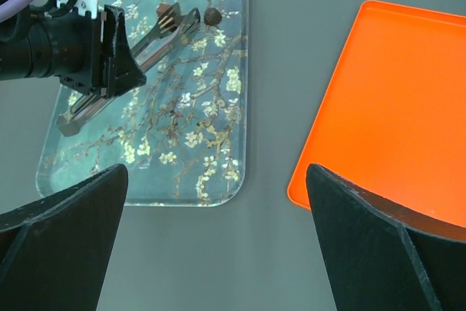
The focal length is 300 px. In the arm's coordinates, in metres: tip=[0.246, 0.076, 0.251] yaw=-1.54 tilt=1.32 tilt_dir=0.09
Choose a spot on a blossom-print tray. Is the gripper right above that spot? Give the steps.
Blossom-print tray: pixel (174, 130)
Spot straight below the gripper: (259, 229)
Error right in the image ≈ -0.114 m
Error up in the image ≈ 0.138 m
Image right, in the arm's axes = (cos(yaw), sin(yaw)) = (cos(-1.54), sin(-1.54)) = (0.031, -1.000)
Image up, in the arm's axes = (-sin(yaw), cos(yaw)) = (1.000, 0.031)
Move = error right × image right + error up × image up = -0.114 × (0.031, -1.000) + 0.138 × (1.000, 0.031) = (0.134, 0.118) m
Target = tip + move = (0.246, 0.076) + (0.134, 0.118) = (0.380, 0.194) m
Distance to move = √(0.134² + 0.118²) = 0.179 m
Lined up (within 0.02 m)? 0.179 ≥ 0.02, so no
